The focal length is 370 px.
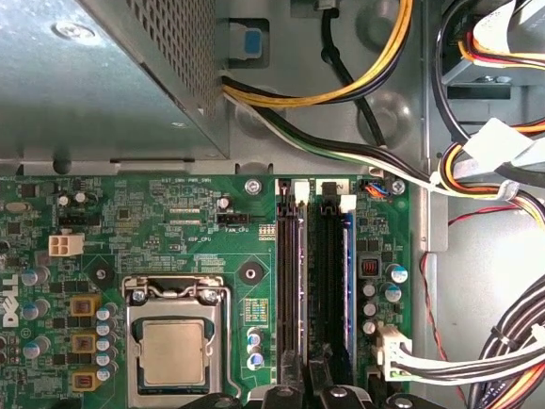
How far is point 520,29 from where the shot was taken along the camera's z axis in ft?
0.436

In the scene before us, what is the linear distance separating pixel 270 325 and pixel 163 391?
2.43 inches

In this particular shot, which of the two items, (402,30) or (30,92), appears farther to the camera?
(402,30)

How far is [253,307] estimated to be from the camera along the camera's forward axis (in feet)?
0.610

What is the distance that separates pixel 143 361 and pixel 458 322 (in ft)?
0.548

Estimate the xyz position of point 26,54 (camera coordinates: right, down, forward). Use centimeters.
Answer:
(-4.4, -2.7, 6.9)

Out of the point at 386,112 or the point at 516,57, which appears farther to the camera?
the point at 386,112

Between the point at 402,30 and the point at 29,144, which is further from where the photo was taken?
the point at 29,144

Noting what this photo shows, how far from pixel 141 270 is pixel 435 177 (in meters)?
0.149

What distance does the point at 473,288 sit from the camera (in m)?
0.199

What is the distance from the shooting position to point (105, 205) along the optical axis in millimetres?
189

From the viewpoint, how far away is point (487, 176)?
153 millimetres

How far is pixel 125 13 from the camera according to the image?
66mm

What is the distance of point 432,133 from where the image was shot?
0.637 ft

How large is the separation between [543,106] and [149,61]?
8.02 inches

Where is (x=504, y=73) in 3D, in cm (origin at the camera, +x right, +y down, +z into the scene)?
(11.3, -6.4, 18.0)

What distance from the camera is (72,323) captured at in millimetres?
186
